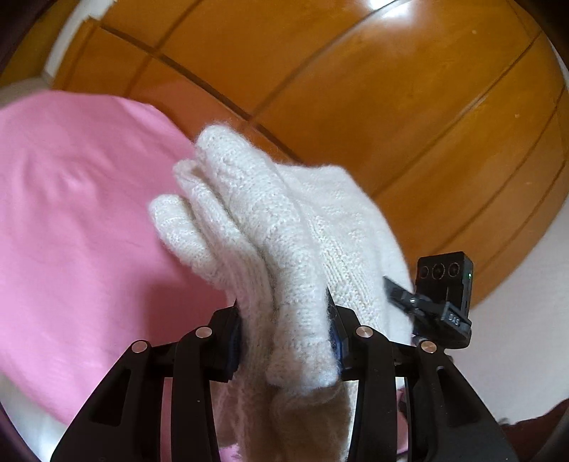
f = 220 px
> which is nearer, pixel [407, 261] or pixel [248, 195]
Pixel [248, 195].
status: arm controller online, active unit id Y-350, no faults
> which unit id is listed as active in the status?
the active unit id is Y-350.
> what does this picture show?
a black gripper is holding a white knitted garment, with a pink bed cover and shiny orange-brown wood panels behind it.
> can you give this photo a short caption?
a robot gripper holds up a fluffy white garment beside a pink-covered bed.
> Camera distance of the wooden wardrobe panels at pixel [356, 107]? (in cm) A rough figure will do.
44 centimeters.
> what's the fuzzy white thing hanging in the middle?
it looks like a soft, knitted piece of clothing, maybe a sweater.
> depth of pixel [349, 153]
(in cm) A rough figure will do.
52 centimeters.
